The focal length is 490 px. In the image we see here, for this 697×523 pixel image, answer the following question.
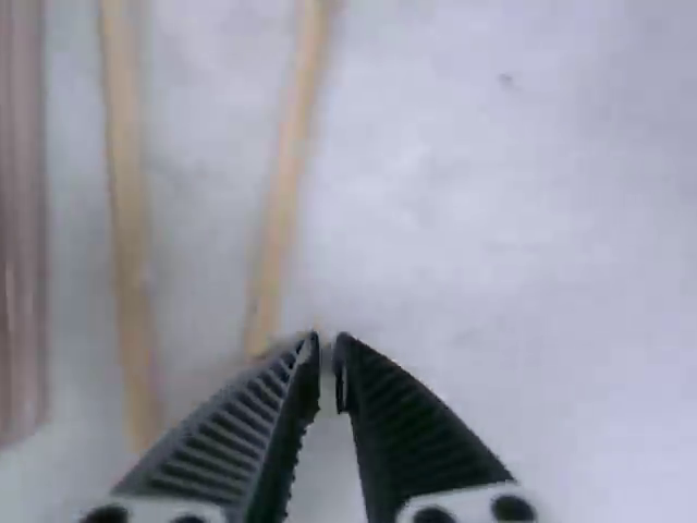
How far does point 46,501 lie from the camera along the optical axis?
0.150 m

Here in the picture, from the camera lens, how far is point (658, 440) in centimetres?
14.9

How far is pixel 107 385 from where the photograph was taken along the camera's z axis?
13.3 cm

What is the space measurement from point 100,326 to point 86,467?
0.050 metres

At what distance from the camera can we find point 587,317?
13.0 centimetres

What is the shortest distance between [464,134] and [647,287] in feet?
0.210

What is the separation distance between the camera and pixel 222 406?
0.320ft

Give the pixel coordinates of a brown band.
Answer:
(23, 218)

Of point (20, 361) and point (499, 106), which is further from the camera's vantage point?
point (20, 361)

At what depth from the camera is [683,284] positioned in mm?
127

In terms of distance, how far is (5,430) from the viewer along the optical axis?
0.138m

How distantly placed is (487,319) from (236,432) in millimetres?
70

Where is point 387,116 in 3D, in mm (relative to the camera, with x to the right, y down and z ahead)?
(8, -32, 107)

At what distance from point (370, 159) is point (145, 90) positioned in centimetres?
5.0

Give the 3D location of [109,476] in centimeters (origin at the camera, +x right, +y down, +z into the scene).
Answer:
(-7.1, 6.3, 14.7)

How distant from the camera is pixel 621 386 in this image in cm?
14.0

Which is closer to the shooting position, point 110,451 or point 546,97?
point 546,97
